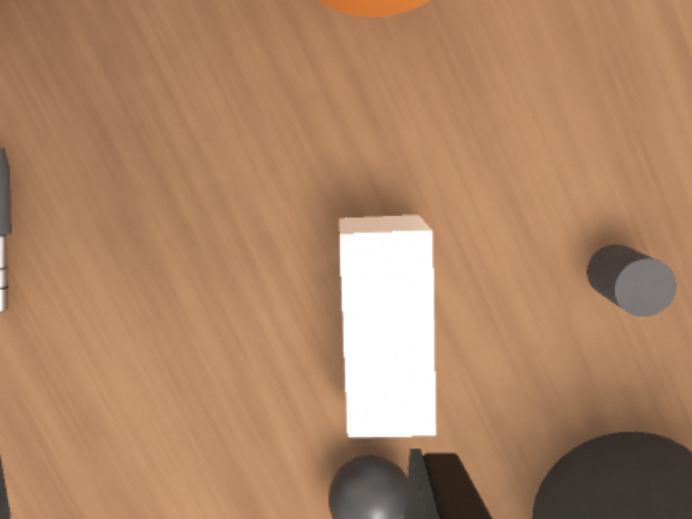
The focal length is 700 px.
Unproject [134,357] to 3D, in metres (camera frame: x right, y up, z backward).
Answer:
(-0.082, -0.038, -0.265)

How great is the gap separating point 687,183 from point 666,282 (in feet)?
0.140

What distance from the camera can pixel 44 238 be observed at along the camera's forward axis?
10.02 inches

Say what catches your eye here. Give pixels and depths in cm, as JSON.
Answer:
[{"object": "cap", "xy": [632, 280], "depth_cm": 23.5}, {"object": "ball", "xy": [369, 499], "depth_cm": 24.6}, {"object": "block", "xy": [387, 325], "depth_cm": 22.7}]

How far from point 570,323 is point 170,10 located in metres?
0.184

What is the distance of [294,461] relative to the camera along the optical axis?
275mm

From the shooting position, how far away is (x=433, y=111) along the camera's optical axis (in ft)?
0.814

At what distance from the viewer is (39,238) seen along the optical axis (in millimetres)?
255

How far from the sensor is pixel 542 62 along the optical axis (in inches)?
9.67

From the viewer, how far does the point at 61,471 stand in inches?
10.79

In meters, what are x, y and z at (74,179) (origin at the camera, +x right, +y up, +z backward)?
(-0.101, 0.029, -0.250)

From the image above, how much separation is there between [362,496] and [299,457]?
37 mm

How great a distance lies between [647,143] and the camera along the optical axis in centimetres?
25.2

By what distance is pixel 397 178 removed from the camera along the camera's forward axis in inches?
9.95
